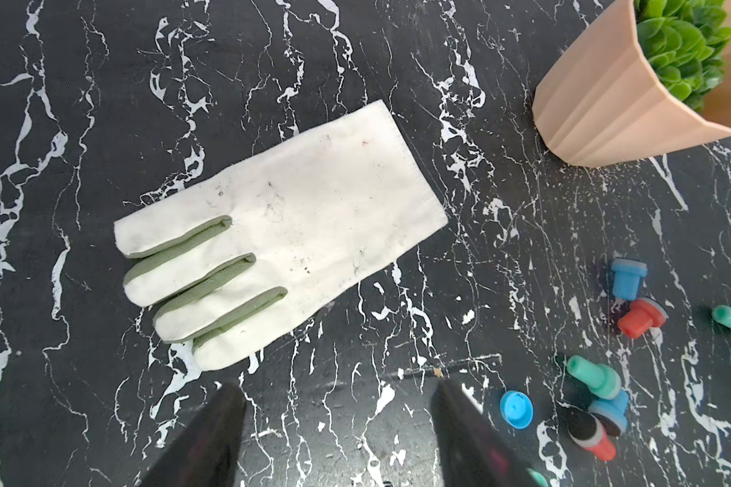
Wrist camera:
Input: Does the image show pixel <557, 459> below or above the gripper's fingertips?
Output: below
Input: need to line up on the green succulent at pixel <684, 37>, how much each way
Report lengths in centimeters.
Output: right 24.9 centimeters, up 8.5 centimeters
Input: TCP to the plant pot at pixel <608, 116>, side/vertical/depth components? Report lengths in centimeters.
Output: right 21.8 centimeters, up 3.1 centimeters, forward 21.2 centimeters
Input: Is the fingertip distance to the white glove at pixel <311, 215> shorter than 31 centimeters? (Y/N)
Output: Y
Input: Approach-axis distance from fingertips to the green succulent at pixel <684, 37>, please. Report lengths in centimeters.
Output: roughly 20.5 centimeters
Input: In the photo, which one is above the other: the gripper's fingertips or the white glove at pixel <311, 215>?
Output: the white glove at pixel <311, 215>
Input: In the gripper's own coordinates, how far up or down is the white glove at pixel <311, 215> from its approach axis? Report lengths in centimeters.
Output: down 4.3 centimeters
